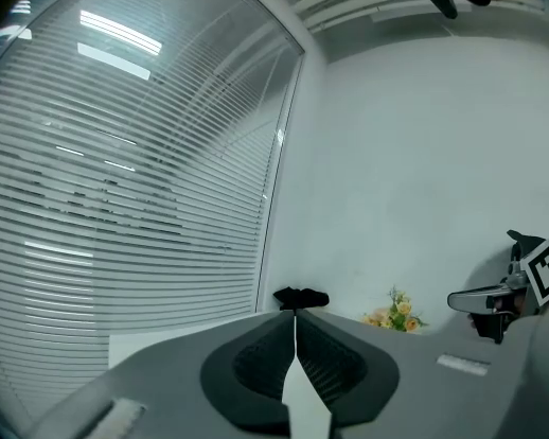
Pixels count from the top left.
Question: Which is further into the scene, the point at (233, 283) or the point at (161, 262)?
Answer: point at (233, 283)

Question: Where along the depth axis is the point at (410, 105), counting from the camera (inches)?
Answer: 23.0

Question: Report the depth value at the point at (396, 142). Give it in inches.
Answer: 24.4

Question: Tell me if the point at (298, 320) is beyond 2 inches from the camera. Return a boolean.
Answer: true

